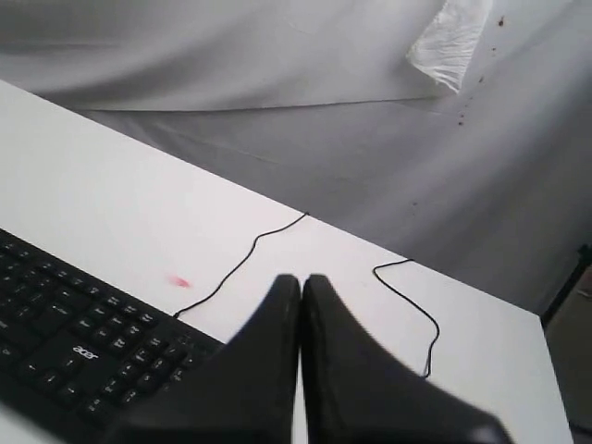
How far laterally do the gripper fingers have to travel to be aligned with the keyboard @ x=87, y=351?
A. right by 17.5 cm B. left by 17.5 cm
B
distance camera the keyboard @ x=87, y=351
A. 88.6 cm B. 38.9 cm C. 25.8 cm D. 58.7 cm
B
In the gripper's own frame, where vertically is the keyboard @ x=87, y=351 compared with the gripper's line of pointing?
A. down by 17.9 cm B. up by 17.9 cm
A
